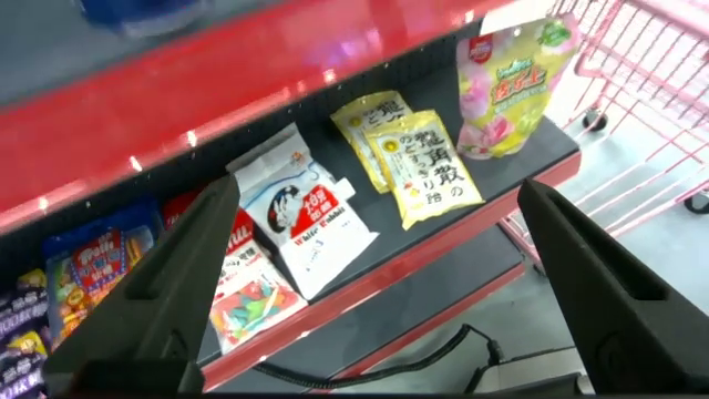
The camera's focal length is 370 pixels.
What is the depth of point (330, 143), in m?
0.633
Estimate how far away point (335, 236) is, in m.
0.526
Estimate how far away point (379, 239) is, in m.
0.544
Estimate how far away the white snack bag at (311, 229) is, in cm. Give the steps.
True size ~ 20.8 cm
Endpoints: (257, 160), (343, 268)
Size in pixels = sqrt((343 - 257)**2 + (268 - 160)**2) = 138 px
Depth = focal length * true size / size in pixels = 370 * 20.8 / 138 = 55.8 cm
